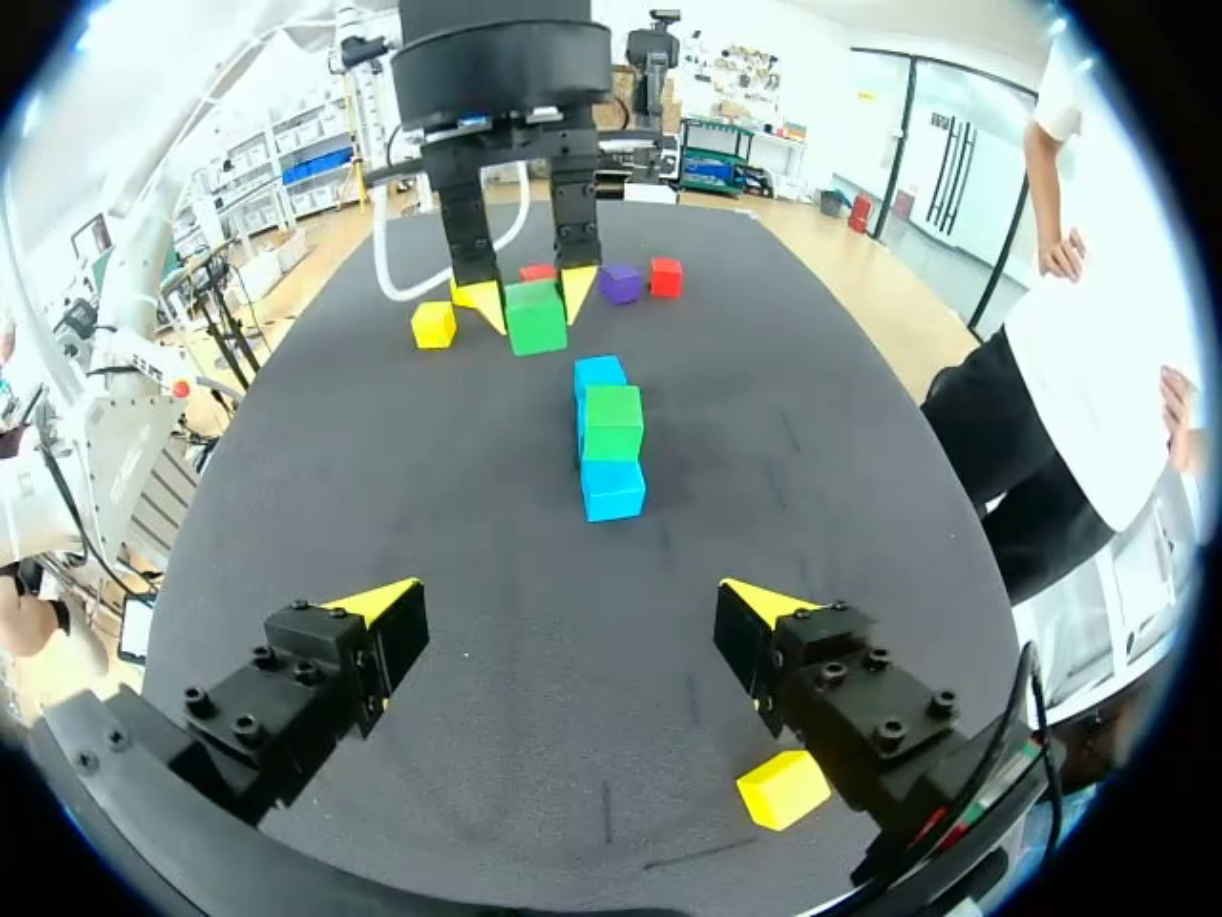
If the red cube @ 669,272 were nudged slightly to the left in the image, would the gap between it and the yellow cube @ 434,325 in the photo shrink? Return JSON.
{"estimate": "yes"}
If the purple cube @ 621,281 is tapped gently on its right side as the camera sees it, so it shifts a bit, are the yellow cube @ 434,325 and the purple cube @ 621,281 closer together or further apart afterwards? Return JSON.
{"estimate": "closer together"}
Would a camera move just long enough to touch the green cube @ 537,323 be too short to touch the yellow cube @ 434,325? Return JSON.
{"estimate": "yes"}
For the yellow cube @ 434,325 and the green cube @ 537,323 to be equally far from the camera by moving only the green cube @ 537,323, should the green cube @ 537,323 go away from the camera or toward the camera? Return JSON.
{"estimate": "away from the camera"}
